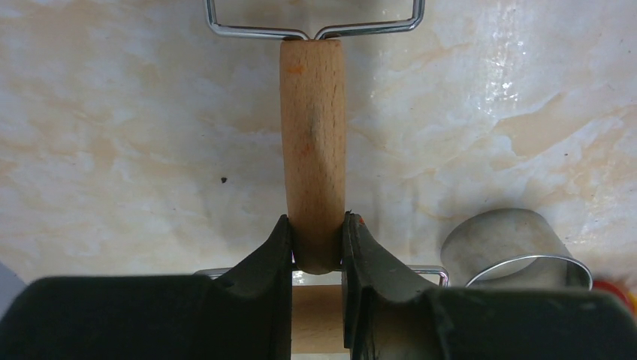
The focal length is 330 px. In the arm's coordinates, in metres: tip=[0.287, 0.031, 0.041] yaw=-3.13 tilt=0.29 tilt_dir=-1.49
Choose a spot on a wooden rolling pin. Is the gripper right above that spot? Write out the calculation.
Wooden rolling pin: pixel (312, 63)
Going straight down, the gripper lands at: (323, 222)
Error right in the picture ≈ -0.003 m
Error up in the picture ≈ 0.072 m
Picture right, in the arm's axes = (cos(yaw), sin(yaw)) = (cos(-3.13), sin(-3.13)) = (-1.000, -0.012)
Picture up, in the arm's axes = (-sin(yaw), cos(yaw)) = (0.012, -1.000)
Move = error right · picture right + error up · picture up = -0.003 · (-1.000, -0.012) + 0.072 · (0.012, -1.000) = (0.004, -0.072) m
Goal = tip + move = (0.287, 0.031) + (0.004, -0.072) = (0.291, -0.041) m
Length of the move = √(0.004² + (-0.072)²) = 0.072 m
Lined up (within 0.02 m)? 0.072 ≥ 0.02, so no
